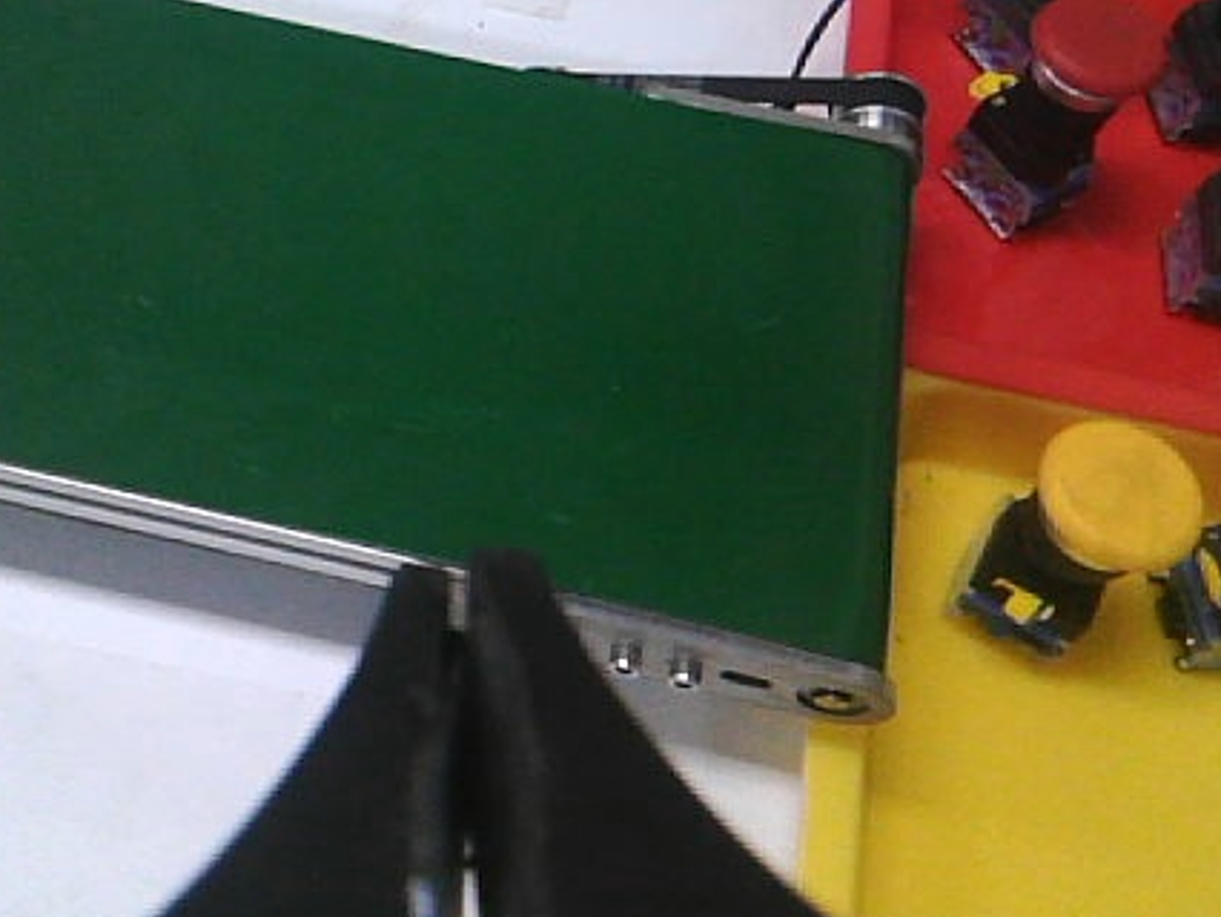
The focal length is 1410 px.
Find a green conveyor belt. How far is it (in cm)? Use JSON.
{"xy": [428, 305], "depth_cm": 35.7}
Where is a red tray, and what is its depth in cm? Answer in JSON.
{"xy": [1053, 310], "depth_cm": 44.6}
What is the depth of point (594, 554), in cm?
32.5
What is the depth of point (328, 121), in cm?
38.5
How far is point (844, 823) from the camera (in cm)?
33.3
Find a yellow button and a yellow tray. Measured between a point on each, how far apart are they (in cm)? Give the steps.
Yellow button: pixel (1124, 502), depth: about 32.8 cm
Yellow tray: pixel (1099, 826), depth: about 36.4 cm
Gap in the image plane: about 8.9 cm
Depth gap = 36.4 - 32.8 = 3.6 cm
Distance = sqrt(gap in the image plane^2 + depth gap^2) = sqrt(8.9^2 + 3.6^2) = 9.6 cm
